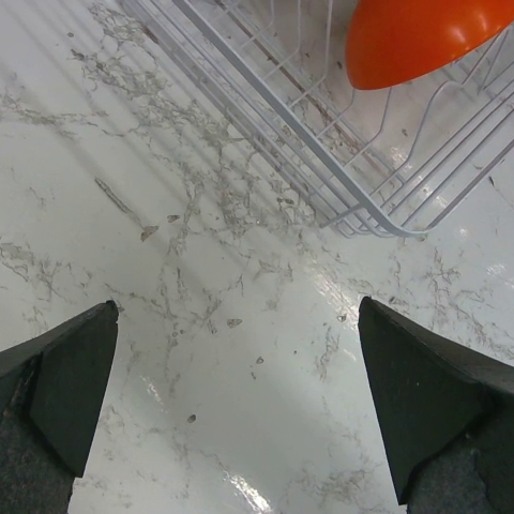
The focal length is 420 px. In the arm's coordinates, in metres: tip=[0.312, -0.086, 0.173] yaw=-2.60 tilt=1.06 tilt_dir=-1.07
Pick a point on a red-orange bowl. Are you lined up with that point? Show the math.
Red-orange bowl: pixel (401, 40)
Where the gripper would land if it went straight down: (224, 322)
Gap right in the image ≈ 0.098 m
Gap up in the image ≈ 0.157 m
Image right, in the arm's axes = (cos(yaw), sin(yaw)) = (cos(-2.60), sin(-2.60)) = (-0.857, -0.516)
Image up, in the arm's axes = (-sin(yaw), cos(yaw)) = (0.516, -0.857)
Move = gap right · image right + gap up · image up = 0.098 · (-0.857, -0.516) + 0.157 · (0.516, -0.857) = (-0.003, -0.185) m
New position = tip + move = (0.312, -0.086) + (-0.003, -0.185) = (0.309, -0.271) m
Distance to move = √((-0.003)² + (-0.185)²) = 0.185 m
Lined up (within 0.02 m)? 0.185 ≥ 0.02, so no
